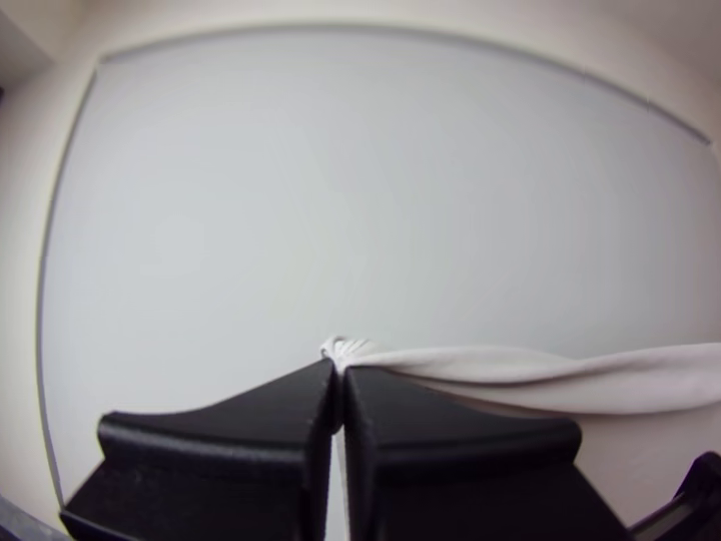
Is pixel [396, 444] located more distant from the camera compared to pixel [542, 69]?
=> no
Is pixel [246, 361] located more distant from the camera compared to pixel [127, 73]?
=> no
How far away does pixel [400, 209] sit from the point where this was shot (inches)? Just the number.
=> 18.8
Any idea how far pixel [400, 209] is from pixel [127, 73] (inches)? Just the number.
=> 25.5
